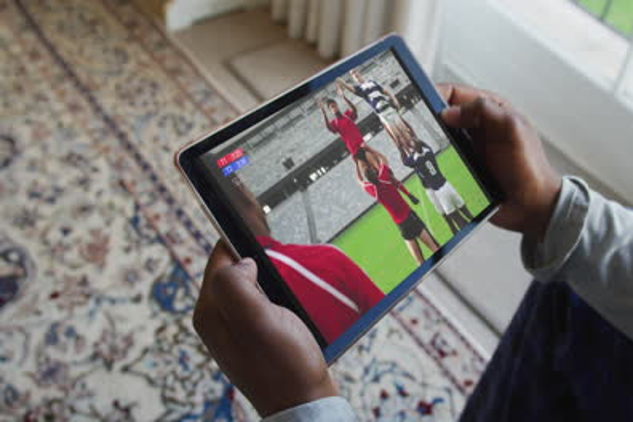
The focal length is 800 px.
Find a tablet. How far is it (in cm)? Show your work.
Location: (342, 189)
Edge pixels: (237, 253), (441, 125)
Apparent size = sqrt((441 - 237)**2 + (253 - 125)**2) = 241 px
True size ~ 21.0 cm
Depth = focal length * true size / apparent size = 800 * 21.0 / 241 = 69.7 cm
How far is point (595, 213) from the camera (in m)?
0.725
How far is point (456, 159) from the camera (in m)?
0.765
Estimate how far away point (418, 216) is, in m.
0.727
